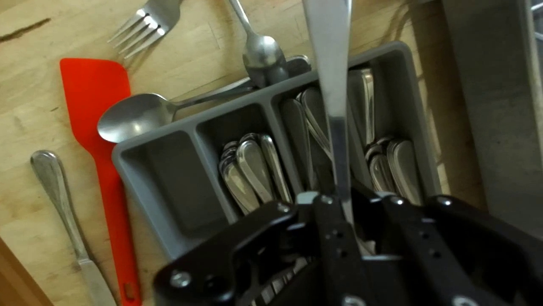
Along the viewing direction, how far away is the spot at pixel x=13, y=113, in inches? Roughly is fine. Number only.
11
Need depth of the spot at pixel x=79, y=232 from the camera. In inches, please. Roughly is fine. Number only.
12
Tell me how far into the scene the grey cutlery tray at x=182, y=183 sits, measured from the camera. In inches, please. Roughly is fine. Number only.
12
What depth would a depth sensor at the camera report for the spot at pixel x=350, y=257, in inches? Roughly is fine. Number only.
3
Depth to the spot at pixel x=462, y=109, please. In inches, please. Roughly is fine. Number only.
12
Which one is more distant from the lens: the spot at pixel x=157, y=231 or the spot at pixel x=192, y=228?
spot at pixel x=192, y=228
